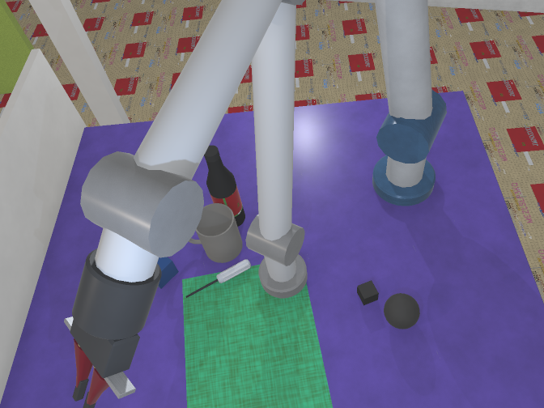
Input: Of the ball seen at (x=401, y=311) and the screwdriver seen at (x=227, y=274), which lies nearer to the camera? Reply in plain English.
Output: the ball
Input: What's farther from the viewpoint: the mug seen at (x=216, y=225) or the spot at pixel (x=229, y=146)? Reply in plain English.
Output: Looks like the spot at pixel (x=229, y=146).
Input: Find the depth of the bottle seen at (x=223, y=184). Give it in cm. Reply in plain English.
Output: Depth: 98.1 centimetres.
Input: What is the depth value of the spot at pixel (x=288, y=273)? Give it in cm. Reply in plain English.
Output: Close to 94.3 centimetres.
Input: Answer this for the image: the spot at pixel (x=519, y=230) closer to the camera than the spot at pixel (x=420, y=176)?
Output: No.
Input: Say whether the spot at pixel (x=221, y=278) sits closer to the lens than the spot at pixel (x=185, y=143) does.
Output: No.
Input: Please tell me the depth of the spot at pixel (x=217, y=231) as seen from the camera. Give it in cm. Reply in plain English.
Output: I'd estimate 109.1 centimetres.
